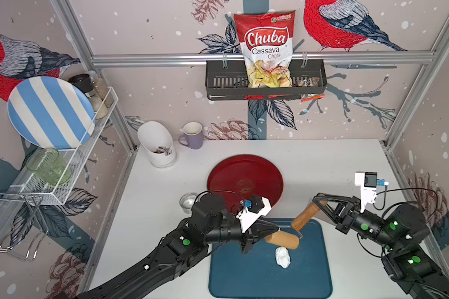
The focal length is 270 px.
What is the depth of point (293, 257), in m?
0.89
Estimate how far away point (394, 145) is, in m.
1.25
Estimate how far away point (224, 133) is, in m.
1.25
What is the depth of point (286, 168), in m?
1.15
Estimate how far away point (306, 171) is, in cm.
112.5
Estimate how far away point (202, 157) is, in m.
1.20
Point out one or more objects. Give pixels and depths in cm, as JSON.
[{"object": "teal plastic tray", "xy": [291, 260], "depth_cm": 87.7}, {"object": "round red tray", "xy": [236, 178], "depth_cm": 111.2}]
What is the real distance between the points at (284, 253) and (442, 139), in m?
0.68
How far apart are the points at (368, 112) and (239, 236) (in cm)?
87.7
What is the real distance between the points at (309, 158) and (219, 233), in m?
0.69
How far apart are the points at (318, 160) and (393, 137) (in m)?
0.37
